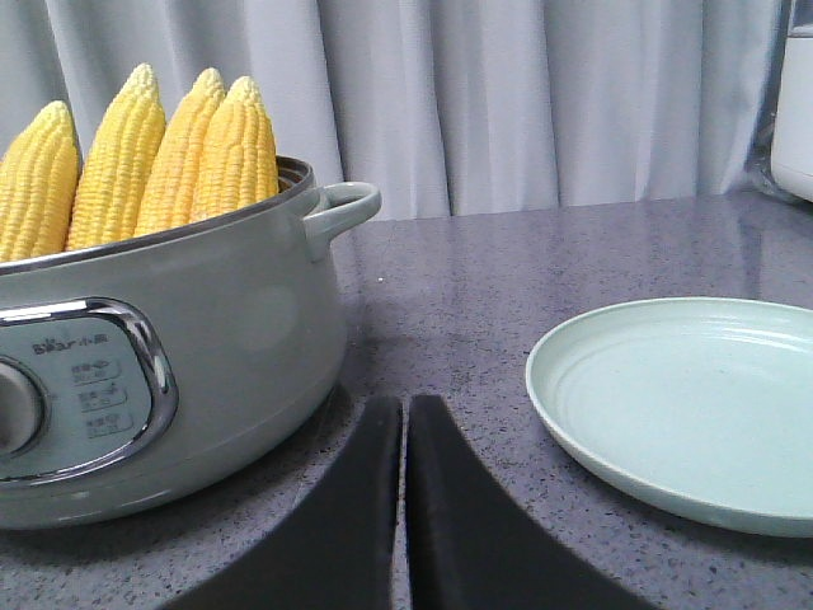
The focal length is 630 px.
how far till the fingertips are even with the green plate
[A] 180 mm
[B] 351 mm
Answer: [A]
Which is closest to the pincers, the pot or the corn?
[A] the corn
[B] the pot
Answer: [B]
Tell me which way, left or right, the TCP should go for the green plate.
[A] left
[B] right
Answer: [B]
